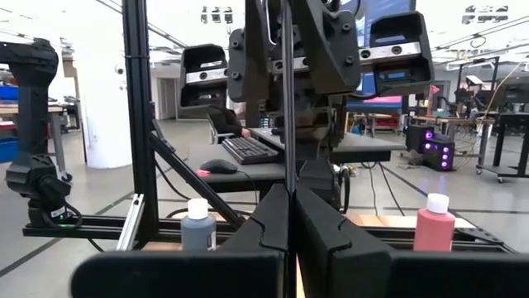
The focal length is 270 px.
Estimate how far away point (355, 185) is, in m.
3.623
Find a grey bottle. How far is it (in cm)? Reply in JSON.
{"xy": [199, 223], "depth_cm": 36.7}
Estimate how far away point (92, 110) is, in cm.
367.5
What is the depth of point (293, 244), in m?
0.091
